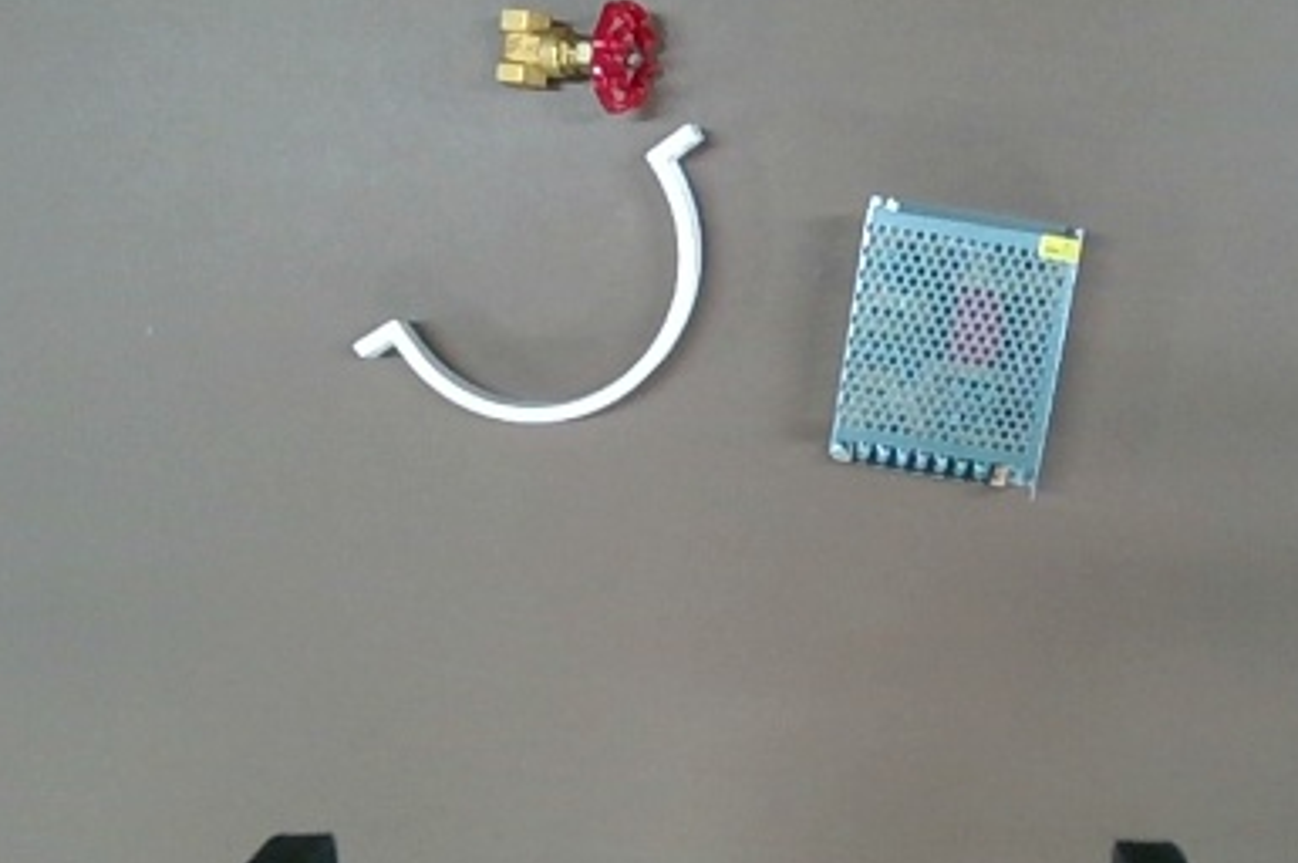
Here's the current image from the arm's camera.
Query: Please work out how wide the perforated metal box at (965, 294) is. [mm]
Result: 97 millimetres
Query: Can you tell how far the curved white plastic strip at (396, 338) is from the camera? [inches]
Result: 25.0 inches
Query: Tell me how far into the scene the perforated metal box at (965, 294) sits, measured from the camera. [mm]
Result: 604 millimetres
